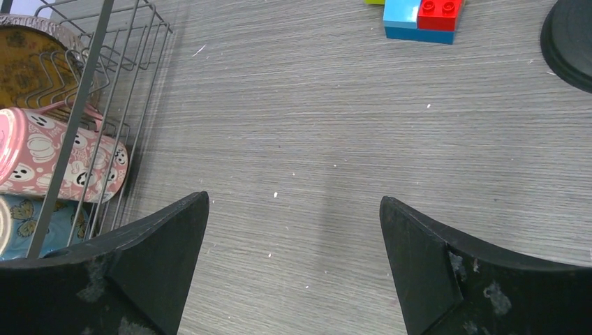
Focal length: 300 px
What's the left-right separation from the fingertips to the pink mug at (x=31, y=132) in m? Round it.
0.26 m to the left
Along the gripper's pointing direction, how far is the fingertip plane from the pink mug at (x=31, y=132) in m? Round it.
0.13 m
